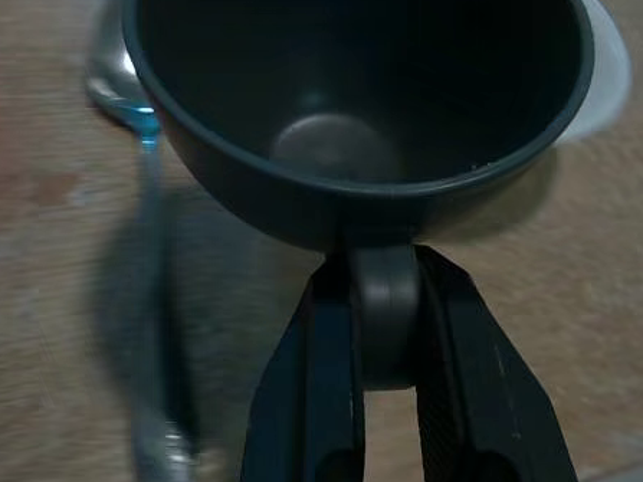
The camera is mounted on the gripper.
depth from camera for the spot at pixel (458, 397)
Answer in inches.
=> roughly 2.9 in
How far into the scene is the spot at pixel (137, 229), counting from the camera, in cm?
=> roughly 19.0 cm
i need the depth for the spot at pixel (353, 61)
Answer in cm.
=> roughly 15.7 cm
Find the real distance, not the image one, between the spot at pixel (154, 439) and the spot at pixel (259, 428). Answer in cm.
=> roughly 10.0 cm
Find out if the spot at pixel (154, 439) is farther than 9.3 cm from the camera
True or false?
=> true
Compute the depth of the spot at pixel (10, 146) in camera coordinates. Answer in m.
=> roughly 0.196 m
